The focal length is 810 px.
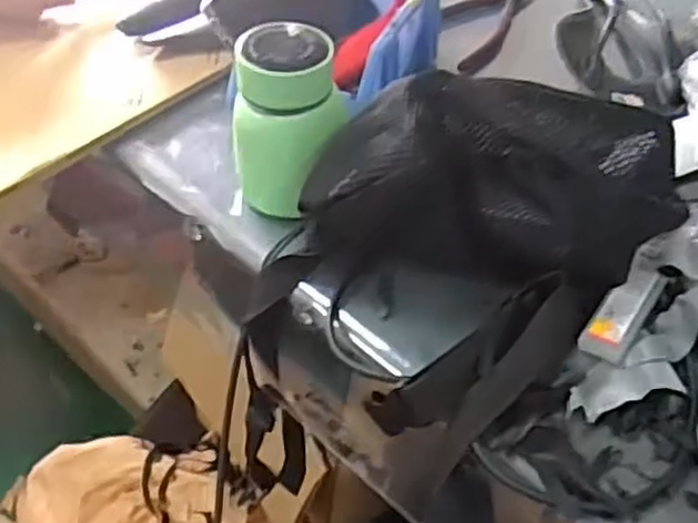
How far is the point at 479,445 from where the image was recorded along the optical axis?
0.449m

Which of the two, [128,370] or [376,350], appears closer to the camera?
[376,350]

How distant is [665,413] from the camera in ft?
1.507

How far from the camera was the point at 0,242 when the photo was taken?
159.2cm

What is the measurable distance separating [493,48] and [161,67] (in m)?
0.298

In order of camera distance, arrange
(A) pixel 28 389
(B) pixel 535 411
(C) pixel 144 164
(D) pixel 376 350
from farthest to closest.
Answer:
1. (A) pixel 28 389
2. (C) pixel 144 164
3. (D) pixel 376 350
4. (B) pixel 535 411

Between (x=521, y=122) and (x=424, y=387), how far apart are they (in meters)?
0.165

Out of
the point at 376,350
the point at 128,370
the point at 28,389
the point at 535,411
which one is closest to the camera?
the point at 535,411

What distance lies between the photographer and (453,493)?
0.979 metres

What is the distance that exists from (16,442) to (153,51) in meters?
1.067

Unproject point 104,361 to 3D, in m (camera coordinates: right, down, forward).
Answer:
(-0.436, 0.179, 1.429)

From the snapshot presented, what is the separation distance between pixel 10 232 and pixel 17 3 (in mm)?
936

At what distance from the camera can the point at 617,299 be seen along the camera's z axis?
495 mm

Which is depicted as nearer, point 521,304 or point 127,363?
point 521,304

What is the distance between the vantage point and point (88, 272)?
1.517m

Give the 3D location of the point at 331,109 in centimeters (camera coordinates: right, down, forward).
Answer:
(-1.2, -10.1, 53.9)

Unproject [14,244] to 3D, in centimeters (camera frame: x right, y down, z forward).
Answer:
(-67.1, -3.5, 159.9)

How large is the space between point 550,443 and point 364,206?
17.0 centimetres

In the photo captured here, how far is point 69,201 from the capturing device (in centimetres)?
150.4

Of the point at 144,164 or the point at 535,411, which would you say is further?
the point at 144,164

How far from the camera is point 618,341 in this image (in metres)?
0.481

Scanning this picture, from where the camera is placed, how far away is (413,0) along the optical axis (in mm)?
646

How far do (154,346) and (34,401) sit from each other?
13.06 inches
